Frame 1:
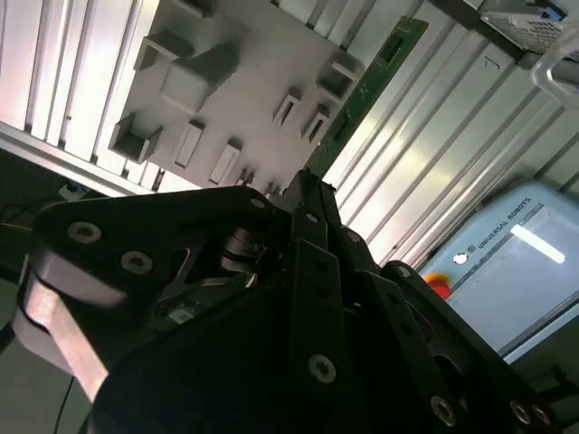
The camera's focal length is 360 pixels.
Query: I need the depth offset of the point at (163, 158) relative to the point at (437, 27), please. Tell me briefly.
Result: 8cm.
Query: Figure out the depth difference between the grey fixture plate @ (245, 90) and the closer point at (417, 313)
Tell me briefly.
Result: Around 27cm, I think.
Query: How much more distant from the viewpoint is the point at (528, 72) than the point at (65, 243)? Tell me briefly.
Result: Approximately 29cm.
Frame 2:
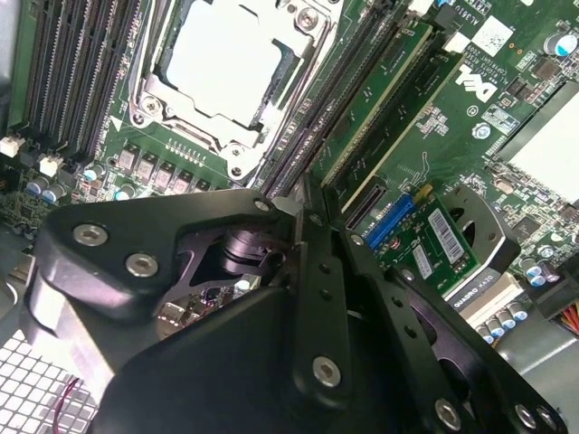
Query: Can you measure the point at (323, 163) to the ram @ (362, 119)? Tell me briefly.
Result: Around 3cm, point to point.
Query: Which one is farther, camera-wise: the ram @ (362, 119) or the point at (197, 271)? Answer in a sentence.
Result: The ram @ (362, 119) is deeper.
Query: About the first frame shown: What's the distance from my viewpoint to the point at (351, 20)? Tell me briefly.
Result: About 35cm from the camera.
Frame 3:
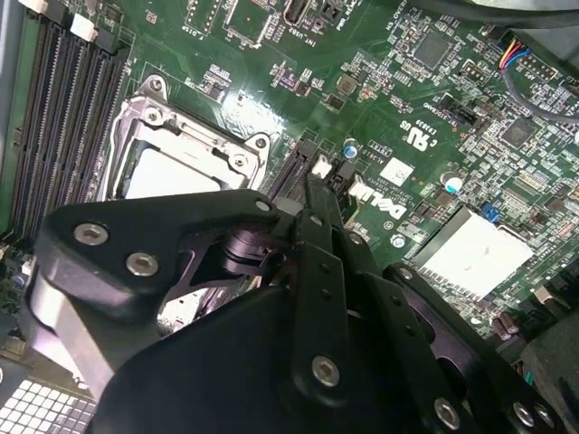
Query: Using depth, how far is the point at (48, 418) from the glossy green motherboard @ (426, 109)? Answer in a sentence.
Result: My estimate is 29cm.
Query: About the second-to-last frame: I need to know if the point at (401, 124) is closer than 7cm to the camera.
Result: no
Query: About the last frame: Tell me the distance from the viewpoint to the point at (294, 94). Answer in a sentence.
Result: The depth is 17cm.
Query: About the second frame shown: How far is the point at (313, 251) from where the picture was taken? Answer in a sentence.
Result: It's roughly 11cm from the lens.
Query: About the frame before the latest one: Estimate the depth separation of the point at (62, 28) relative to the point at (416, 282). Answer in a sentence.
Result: The gap is 4cm.
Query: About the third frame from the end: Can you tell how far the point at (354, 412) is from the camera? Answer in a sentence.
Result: Its depth is about 7cm.
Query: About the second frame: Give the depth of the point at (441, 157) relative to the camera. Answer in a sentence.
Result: It's about 18cm away.
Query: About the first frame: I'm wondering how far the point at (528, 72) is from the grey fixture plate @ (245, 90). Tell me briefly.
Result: Roughly 29cm.
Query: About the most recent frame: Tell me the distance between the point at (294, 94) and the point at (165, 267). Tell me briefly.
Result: 12cm
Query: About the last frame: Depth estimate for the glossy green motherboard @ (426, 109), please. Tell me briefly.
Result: Estimated at 16cm.
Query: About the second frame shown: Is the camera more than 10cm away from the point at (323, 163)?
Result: yes
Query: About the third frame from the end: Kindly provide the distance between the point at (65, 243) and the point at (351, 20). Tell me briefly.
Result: Just about 36cm.
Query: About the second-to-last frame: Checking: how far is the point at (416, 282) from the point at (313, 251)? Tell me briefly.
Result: About 4cm, straight-line.
